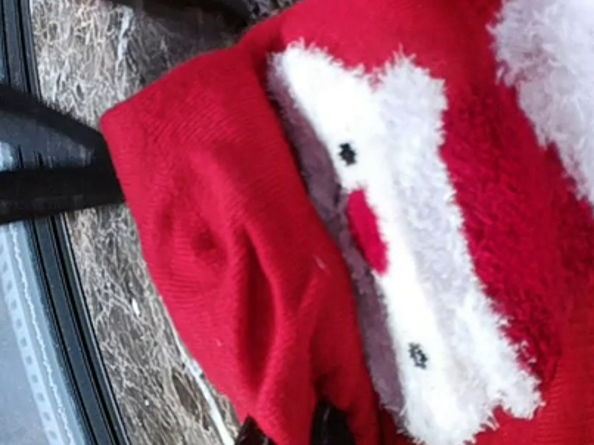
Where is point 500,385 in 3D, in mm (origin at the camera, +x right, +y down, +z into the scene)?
(27, 21, 60)

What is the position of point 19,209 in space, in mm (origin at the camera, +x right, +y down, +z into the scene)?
(-53, -3, 88)

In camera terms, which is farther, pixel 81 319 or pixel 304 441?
pixel 81 319

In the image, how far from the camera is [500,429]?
0.199ft

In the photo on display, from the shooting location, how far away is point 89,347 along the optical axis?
7.18 inches

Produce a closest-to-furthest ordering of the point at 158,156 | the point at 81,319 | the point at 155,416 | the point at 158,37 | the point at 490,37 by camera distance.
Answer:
the point at 490,37 < the point at 158,156 < the point at 158,37 < the point at 155,416 < the point at 81,319

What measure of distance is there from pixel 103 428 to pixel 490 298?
0.598ft

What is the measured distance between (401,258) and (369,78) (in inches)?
0.98

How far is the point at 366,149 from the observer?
2.68 inches

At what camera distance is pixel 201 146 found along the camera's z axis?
0.073 meters

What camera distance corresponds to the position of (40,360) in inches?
9.07

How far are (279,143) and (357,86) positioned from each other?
0.049 feet

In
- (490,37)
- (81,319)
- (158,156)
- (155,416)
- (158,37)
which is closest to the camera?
(490,37)

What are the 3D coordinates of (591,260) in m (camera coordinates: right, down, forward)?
(0.033, 0.004, 0.050)

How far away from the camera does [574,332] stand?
2.07 inches

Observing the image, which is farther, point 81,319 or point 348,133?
point 81,319

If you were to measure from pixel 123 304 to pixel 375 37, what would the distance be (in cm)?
12.2

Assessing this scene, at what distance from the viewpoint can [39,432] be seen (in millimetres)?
272

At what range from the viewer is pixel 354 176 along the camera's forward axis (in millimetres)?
70

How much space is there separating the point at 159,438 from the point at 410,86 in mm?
139

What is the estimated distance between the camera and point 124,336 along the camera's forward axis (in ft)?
0.516

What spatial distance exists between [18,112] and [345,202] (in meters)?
0.080

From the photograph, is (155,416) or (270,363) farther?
(155,416)
